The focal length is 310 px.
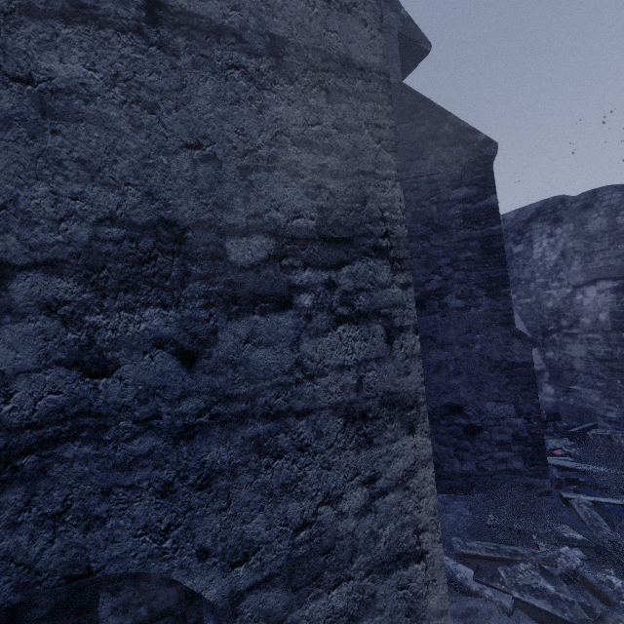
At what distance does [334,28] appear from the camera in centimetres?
164

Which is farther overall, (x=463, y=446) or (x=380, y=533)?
(x=463, y=446)

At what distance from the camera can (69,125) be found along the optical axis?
1157 millimetres

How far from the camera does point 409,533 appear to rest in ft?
5.55

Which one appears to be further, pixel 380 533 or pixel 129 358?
pixel 380 533

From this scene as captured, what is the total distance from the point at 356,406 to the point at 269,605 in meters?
0.94

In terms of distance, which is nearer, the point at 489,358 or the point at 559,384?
the point at 489,358

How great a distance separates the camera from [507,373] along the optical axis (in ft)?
14.4

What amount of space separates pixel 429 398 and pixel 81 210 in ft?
15.3

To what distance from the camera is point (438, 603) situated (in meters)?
1.75

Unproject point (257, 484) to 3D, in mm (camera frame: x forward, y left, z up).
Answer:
(1376, 239, -759)

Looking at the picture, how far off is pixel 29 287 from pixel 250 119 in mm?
1117

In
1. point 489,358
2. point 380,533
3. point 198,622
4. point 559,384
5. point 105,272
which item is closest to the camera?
point 105,272

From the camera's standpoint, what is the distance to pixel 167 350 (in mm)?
1255

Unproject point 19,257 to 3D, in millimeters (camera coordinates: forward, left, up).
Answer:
(1082, 1016, 188)

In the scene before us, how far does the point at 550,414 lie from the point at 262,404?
268 inches

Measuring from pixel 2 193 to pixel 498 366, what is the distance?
5.13 m

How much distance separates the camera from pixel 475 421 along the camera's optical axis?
4.50 meters

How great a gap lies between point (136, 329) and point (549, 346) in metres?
7.45

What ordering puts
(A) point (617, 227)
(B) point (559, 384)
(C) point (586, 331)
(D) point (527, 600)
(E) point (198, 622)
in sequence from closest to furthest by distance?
(E) point (198, 622) → (D) point (527, 600) → (A) point (617, 227) → (C) point (586, 331) → (B) point (559, 384)

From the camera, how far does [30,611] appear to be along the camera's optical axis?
64.2 inches

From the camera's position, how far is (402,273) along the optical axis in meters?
1.75

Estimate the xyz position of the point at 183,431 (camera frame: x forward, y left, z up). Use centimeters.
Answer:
(127, 52, -48)
